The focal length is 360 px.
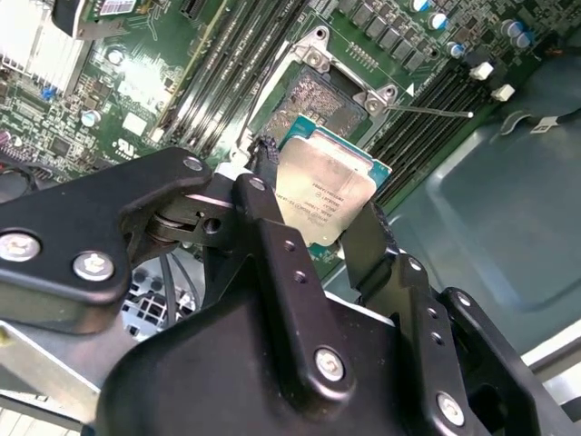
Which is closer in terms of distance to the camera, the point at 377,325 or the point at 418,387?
the point at 418,387

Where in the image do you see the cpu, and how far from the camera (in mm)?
(329, 186), 151 mm

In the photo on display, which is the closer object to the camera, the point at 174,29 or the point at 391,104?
the point at 174,29

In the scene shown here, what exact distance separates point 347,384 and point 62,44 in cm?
23.9

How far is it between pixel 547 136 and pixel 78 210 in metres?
0.221

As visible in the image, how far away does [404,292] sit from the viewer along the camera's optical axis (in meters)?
0.104

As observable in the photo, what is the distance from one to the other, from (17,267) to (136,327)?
0.195 meters

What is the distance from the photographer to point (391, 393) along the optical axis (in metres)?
0.074

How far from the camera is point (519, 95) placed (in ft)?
0.728

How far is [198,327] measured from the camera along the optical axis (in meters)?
0.066

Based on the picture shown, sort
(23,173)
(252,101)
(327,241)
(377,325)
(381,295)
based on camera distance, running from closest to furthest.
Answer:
(377,325) < (381,295) < (327,241) < (252,101) < (23,173)

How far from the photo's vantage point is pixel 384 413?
6.8 cm

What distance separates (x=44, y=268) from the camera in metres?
0.058

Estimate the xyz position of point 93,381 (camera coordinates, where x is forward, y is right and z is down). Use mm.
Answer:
(57, -31, 27)

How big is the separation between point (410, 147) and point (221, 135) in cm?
12.9

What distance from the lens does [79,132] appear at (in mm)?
242

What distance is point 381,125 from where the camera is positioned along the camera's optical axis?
9.39 inches

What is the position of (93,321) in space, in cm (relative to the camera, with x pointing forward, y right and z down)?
(6.1, -3.3, 1.8)
